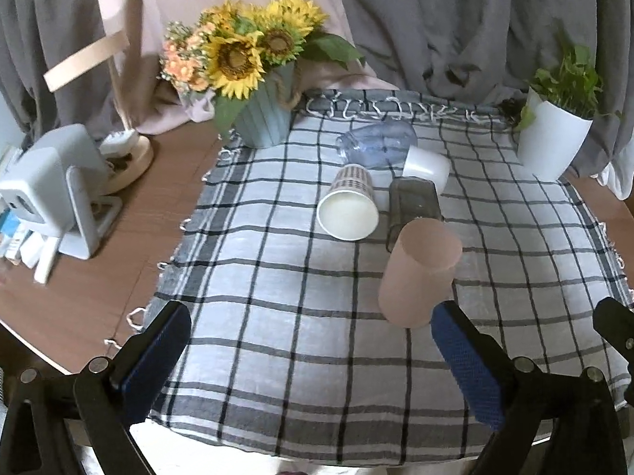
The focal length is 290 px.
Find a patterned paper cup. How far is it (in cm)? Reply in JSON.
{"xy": [349, 204], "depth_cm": 34.7}
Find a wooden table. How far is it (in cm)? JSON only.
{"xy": [75, 292], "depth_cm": 34.9}
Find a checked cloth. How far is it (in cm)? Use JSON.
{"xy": [290, 326], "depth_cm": 30.8}
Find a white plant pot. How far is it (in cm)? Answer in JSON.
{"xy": [553, 134], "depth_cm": 36.8}
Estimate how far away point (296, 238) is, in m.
0.392
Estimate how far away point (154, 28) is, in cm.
51.8
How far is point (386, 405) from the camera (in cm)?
24.0
